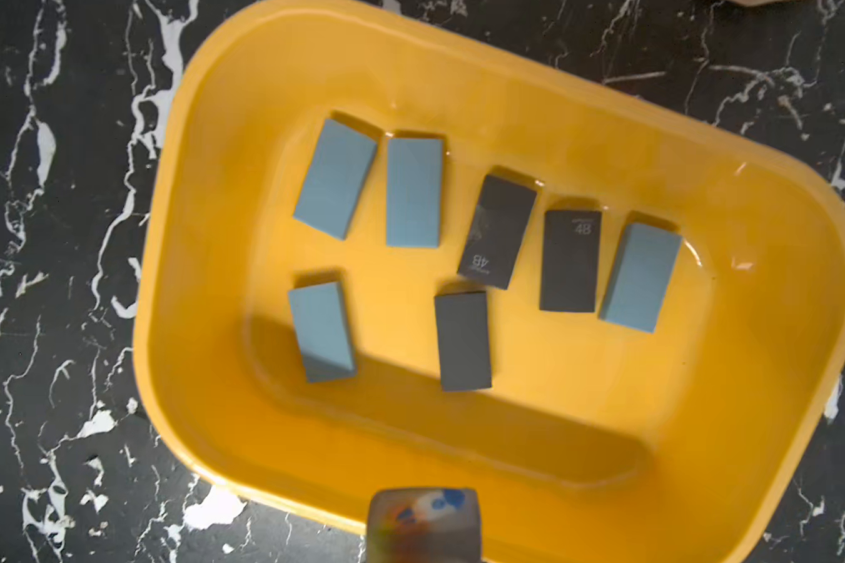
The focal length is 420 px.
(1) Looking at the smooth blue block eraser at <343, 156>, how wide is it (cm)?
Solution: 2.5 cm
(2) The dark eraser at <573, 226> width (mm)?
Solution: 26 mm
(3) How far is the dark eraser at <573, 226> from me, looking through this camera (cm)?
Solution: 19.5 cm
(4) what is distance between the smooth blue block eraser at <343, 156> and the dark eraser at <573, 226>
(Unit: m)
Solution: 0.109 m
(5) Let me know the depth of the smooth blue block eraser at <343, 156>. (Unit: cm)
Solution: 18.9 cm
